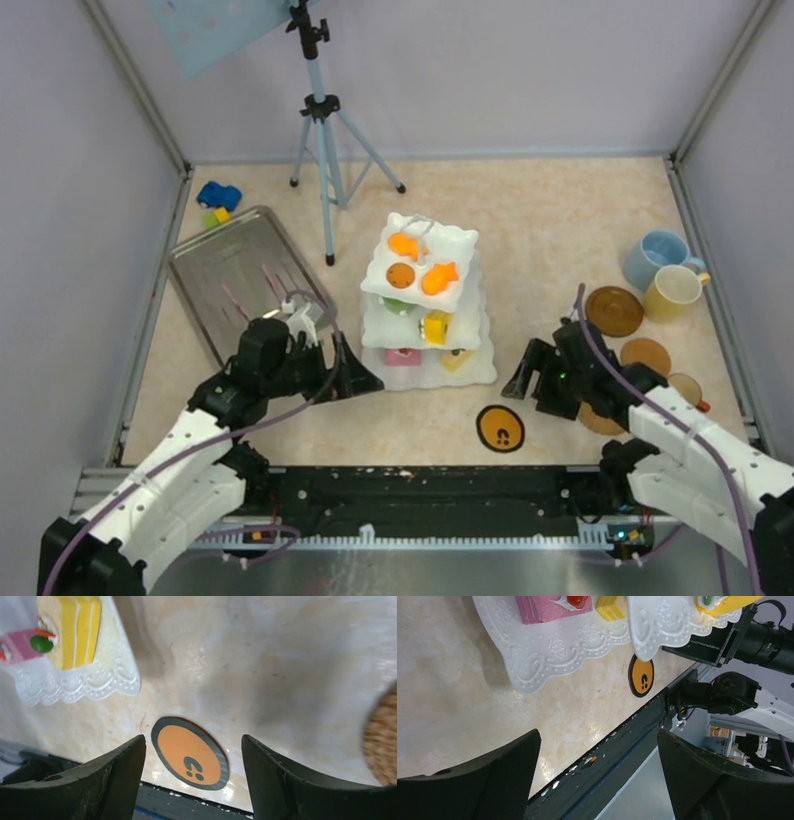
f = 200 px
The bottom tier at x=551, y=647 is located 0.117 metres from the end effector's fingertips.
